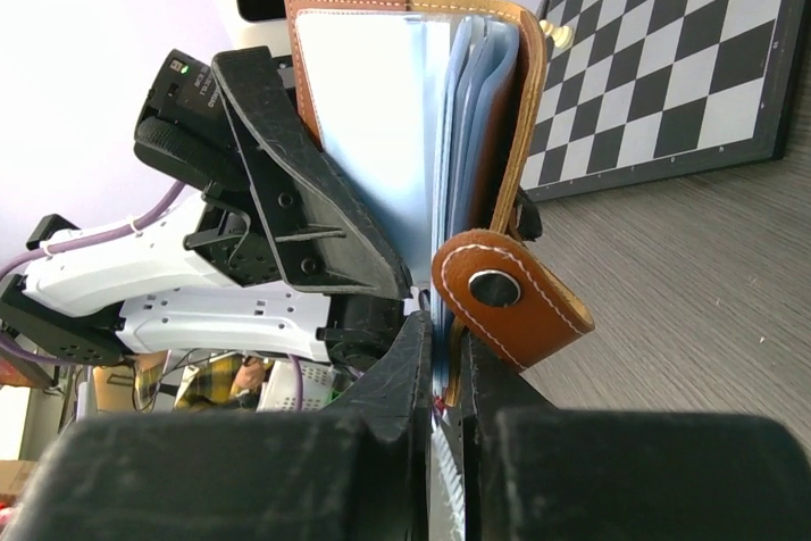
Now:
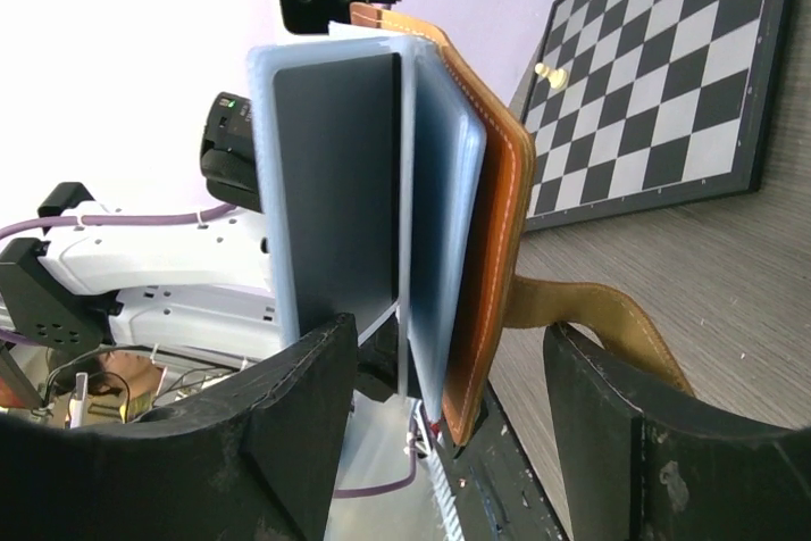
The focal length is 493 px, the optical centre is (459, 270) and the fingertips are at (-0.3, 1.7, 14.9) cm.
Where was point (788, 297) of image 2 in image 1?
out of view
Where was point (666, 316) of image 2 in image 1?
[678, 295]
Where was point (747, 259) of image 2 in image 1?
[769, 234]
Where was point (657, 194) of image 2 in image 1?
[669, 163]
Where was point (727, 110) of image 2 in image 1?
[749, 69]
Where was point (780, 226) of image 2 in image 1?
[807, 198]
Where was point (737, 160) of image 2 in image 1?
[760, 125]
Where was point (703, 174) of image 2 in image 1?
[721, 140]
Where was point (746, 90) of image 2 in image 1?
[772, 44]
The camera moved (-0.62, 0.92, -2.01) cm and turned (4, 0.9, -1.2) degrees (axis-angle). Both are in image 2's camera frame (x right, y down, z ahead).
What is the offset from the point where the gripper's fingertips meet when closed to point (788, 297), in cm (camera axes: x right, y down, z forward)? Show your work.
In image 1: out of view, so can't triangulate
Depth by eye ~ 25.8 cm
Right of the camera ~ 17.5 cm
Down from the camera ~ 1.4 cm
From the fingertips = (right, down, depth) - fingertips = (17.5, 1.4, 25.8) - (-0.3, 1.7, 14.9) = (17.8, -0.3, 10.9) cm
If I closed now, would that point be between the fingertips? no
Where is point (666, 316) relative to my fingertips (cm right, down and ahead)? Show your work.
In image 1: (678, 295)
Lens distortion: small
Corrected for the turn = (678, 295) rotated by (-4, -0.9, 1.2) degrees = (669, 334)
Shift in y = 334 - 316 = 18 px
Pixels from centre = 334 - 270 = 64 px
Depth = (focal length * move down - pixels from centre * move ahead) / shift = (493 * 0.92 - 64 * (-2.01)) / 18 = (453.56 - (-128.64)) / 18 = 582.2 / 18 = 32.3 cm
Right of the camera = (x - centre x) * depth / focal length = (666 - 459) * 32.3 / 493 = 13.6 cm
Down from the camera = (y - centre y) * depth / focal length = (316 - 270) * 32.3 / 493 = 3.0 cm
From the fingertips = (right, down, depth) - fingertips = (13.6, 3.0, 32.3) - (-0.3, 1.7, 14.9) = (13.9, 1.3, 17.4) cm
If I closed now, would that point be between the fingertips? no
